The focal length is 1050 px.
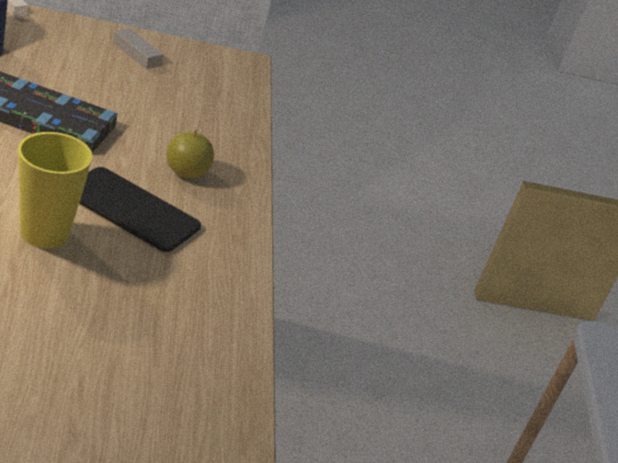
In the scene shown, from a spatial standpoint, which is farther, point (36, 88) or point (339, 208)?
point (339, 208)

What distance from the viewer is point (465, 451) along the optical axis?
7.295ft

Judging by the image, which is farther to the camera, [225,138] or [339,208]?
[339,208]

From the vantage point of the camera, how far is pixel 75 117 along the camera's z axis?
1357 millimetres

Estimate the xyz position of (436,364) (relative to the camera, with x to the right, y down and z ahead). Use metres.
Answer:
(0.294, 0.307, 2.426)

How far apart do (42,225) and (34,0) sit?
92.0 cm

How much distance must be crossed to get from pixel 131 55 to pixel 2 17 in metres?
0.20

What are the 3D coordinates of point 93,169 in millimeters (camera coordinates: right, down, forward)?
(-266, -77, 1299)

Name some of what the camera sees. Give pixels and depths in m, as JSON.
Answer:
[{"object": "cup", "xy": [51, 189], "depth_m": 1.113}, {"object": "phone", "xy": [137, 210], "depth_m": 1.255}, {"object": "box", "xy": [33, 107], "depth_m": 1.351}]

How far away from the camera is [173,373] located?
106.7 cm

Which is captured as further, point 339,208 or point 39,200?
point 339,208

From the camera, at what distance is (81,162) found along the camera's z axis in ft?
3.81

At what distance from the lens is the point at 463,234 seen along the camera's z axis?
2890 millimetres

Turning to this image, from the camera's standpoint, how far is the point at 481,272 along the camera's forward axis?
9.080 ft

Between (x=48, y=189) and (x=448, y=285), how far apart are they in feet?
5.59

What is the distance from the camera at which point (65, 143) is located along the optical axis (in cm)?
116.2

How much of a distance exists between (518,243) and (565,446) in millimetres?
507

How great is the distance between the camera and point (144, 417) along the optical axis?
101.0 centimetres
